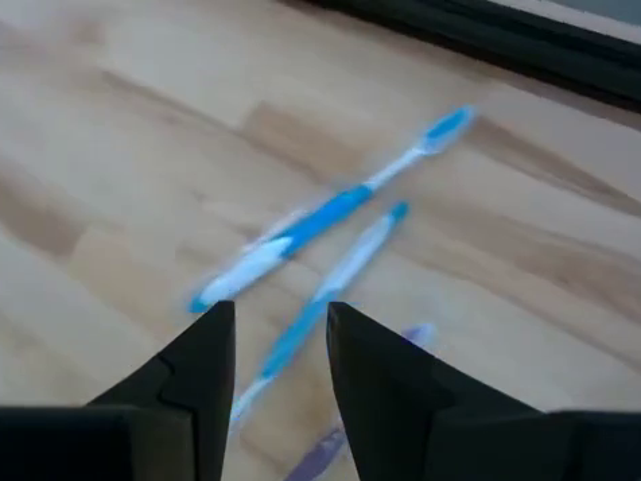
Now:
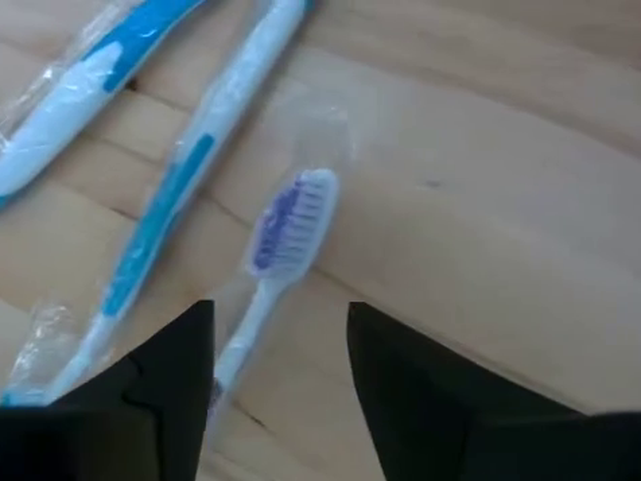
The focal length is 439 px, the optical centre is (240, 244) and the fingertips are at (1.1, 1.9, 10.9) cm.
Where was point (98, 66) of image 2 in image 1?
[277, 246]
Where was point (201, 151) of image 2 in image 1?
[328, 296]
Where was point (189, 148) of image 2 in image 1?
[321, 294]
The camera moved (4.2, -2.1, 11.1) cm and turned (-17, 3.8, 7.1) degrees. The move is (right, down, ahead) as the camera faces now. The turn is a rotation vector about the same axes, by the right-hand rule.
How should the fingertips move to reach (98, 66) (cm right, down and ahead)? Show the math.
Same point in image 1: (277, 246)
Lens distortion: small
With the camera's turn undone = (277, 246) rotated by (17, -3.8, -7.1) degrees = (240, 109)
Disparity in x = 240 - 98 = 142 px
Pixels from centre = 240 - 240 = 0 px
Depth = (focal length × move right - pixels from centre × move ahead) / disparity = (439 × 4.2 - 0 × 11.1) / 142 = (1843.8 - 0) / 142 = 1843.8 / 142 = 13.0 cm
Right of the camera = (x - centre x) × depth / focal length = (98 - 240) × 13.0 / 439 = -4.2 cm
Down from the camera = (y - centre y) × depth / focal length = (66 - 244) × 13.0 / 439 = -5.3 cm
From the fingertips = (right, down, depth) - fingertips = (-4.2, -5.3, 13.0) - (1.1, 1.9, 10.9) = (-5.3, -7.2, 2.1) cm
Between the fingers? no
